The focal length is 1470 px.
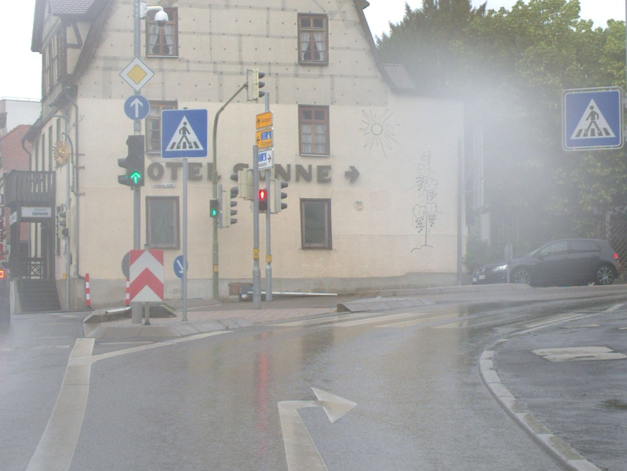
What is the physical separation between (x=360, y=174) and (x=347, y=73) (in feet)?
10.9

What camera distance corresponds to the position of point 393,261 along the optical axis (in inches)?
1915

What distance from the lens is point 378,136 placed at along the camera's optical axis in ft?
160

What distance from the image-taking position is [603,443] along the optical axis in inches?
393

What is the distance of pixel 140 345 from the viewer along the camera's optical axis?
18.9m

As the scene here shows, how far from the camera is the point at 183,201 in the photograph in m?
46.9

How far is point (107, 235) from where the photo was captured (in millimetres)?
46117

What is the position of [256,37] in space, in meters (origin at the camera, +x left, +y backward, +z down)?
(1.84, -47.81, -6.38)

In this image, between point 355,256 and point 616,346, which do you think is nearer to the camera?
point 616,346

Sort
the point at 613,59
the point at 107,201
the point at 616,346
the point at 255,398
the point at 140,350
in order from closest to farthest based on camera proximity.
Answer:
the point at 616,346
the point at 140,350
the point at 255,398
the point at 107,201
the point at 613,59

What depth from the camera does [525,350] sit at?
55.3ft

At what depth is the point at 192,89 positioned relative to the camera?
154 feet

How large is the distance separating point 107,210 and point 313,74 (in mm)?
8120

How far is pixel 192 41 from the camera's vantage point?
4717 cm

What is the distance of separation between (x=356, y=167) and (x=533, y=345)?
30.9 meters

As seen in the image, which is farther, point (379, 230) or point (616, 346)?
point (379, 230)

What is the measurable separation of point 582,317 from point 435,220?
2538cm

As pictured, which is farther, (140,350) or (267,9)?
(267,9)

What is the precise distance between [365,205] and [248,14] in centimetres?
724

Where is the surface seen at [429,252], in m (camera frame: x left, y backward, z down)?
(-3.85, -49.07, 0.56)

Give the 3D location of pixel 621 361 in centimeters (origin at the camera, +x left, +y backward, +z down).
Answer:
(-312, -1497, 127)

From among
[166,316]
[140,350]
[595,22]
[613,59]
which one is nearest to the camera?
[140,350]

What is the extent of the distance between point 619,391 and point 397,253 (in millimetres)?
35913
